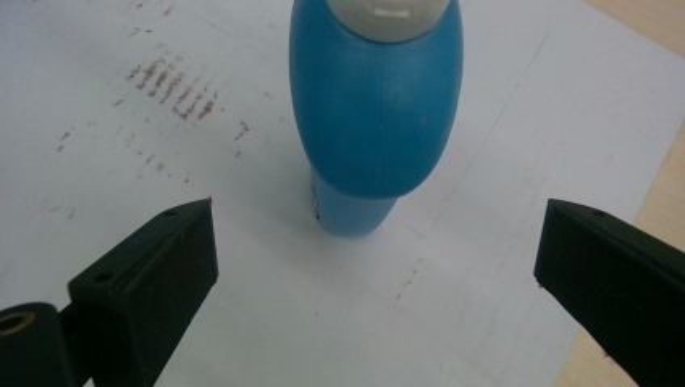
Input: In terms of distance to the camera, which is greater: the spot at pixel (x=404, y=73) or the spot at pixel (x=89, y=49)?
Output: The spot at pixel (x=89, y=49)
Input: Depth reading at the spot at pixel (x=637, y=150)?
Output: 0.269 metres
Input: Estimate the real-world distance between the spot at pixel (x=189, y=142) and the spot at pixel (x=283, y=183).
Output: 0.077 metres
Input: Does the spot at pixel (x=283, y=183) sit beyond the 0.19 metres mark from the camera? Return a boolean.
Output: True
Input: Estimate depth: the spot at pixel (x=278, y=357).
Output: 0.230 metres
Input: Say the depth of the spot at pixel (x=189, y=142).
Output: 0.262 metres
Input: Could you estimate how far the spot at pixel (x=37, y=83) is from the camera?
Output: 0.269 metres
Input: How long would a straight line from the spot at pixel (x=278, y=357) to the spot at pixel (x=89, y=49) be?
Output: 0.277 metres
